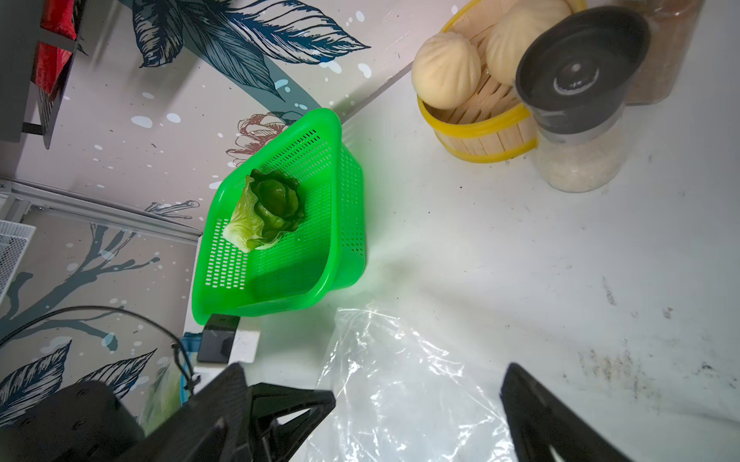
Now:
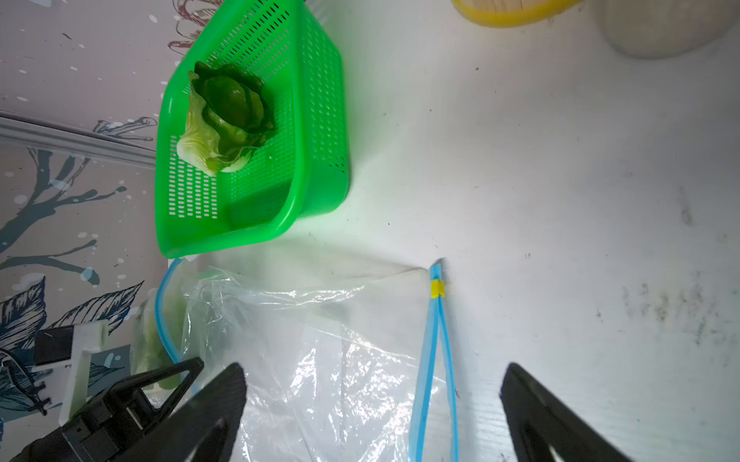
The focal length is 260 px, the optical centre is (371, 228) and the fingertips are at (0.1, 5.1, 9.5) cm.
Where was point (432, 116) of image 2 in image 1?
[430, 216]
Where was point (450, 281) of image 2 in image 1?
[451, 346]
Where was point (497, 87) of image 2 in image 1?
[475, 201]
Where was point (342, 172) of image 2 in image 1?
[361, 254]
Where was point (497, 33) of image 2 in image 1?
[473, 166]
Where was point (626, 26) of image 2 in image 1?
[551, 173]
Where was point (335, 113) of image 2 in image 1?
[357, 211]
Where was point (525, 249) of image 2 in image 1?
[505, 321]
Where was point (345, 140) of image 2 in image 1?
[364, 229]
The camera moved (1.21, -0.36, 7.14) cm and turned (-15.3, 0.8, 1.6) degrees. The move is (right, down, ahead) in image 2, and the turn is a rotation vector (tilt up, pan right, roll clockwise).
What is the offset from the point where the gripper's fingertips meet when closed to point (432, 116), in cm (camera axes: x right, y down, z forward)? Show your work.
Same point in image 1: (430, 216)
Lens distortion: small, but non-square pixels can throw off triangulation
Estimated depth ≈ 24.5 cm
Right of the camera ≈ 5.8 cm
Down from the camera ≈ -9.9 cm
From the fingertips = (right, down, depth) - fingertips = (5.8, -9.9, 24.5) - (0.1, 5.1, 9.5) = (5.7, -15.0, 15.0) cm
Would closing now pinch that exact spot? no
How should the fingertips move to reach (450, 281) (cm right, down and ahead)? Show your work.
Same point in image 1: (451, 346)
Lens distortion: small, but non-square pixels can throw off triangulation
Estimated depth ≈ 22.7 cm
Right of the camera ≈ 7.0 cm
Down from the camera ≈ 4.3 cm
From the fingertips = (right, down, depth) - fingertips = (7.0, 4.3, 22.7) - (0.1, 5.1, 9.5) = (6.9, -0.8, 13.2) cm
Would closing now pinch that exact spot? no
